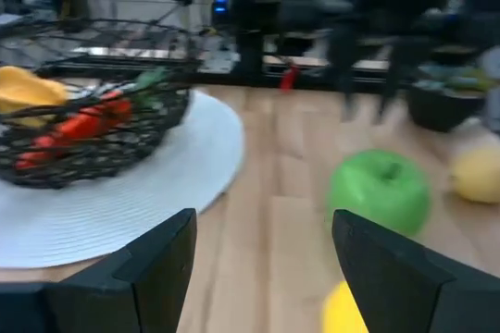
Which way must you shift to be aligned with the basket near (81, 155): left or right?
left
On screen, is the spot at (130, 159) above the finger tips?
yes
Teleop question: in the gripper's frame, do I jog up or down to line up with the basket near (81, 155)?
down
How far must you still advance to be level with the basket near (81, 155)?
~18.5 centimetres
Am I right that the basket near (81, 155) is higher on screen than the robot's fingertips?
yes
